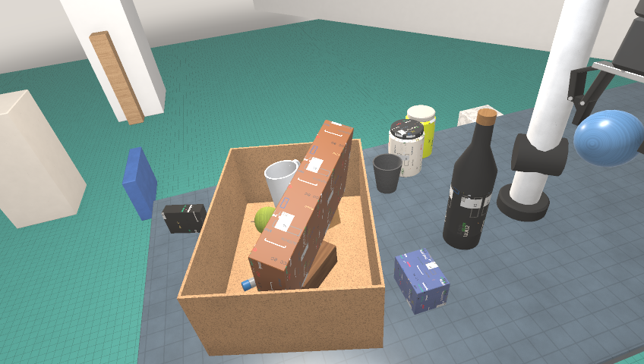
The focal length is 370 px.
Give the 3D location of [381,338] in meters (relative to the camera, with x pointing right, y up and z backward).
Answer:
(0.098, -0.257, -0.599)

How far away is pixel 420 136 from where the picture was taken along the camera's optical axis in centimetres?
91.0

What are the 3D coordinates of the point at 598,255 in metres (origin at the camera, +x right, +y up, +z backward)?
(0.550, -0.147, -0.727)

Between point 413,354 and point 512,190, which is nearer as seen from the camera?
point 413,354

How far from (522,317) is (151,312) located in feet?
2.260

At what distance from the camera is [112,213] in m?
2.108

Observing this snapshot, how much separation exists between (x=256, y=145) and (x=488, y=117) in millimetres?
2104

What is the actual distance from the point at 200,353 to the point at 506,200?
70.4 cm

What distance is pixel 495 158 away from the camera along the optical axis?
3.301 ft

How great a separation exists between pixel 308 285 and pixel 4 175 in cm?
202.3

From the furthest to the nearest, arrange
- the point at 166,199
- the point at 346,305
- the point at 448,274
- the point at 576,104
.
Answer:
the point at 166,199 → the point at 448,274 → the point at 346,305 → the point at 576,104

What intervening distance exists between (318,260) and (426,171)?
1.443ft

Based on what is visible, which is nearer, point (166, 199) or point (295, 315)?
point (295, 315)

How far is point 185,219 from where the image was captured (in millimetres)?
849

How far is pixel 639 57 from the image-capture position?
374mm

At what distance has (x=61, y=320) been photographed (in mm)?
1569

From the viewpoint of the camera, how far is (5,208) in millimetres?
1983

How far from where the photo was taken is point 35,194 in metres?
1.986

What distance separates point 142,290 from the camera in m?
1.656

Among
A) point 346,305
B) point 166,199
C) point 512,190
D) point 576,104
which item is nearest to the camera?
point 576,104

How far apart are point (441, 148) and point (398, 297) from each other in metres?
0.534

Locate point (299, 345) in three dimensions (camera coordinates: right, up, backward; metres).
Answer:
(-0.038, -0.274, -0.612)

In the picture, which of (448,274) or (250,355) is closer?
(250,355)
